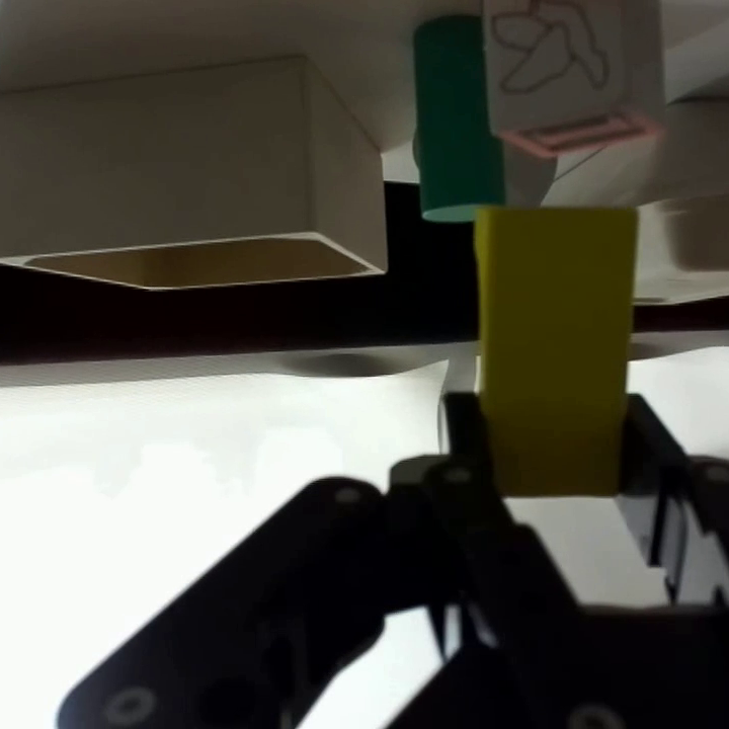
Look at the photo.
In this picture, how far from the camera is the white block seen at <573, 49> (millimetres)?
around 146 millimetres
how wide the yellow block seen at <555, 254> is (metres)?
around 0.029 metres
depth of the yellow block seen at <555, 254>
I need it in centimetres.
around 14.3 centimetres
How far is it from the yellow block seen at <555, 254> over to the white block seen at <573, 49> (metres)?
around 0.041 metres
